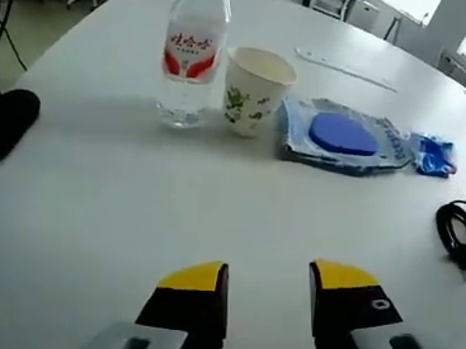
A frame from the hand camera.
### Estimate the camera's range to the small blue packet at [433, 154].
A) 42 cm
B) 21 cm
A) 42 cm

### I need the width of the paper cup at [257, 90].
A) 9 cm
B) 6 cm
B) 6 cm

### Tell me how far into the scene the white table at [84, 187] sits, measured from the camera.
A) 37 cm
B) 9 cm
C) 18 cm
C) 18 cm

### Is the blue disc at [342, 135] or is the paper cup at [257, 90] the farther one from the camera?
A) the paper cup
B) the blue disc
B) the blue disc

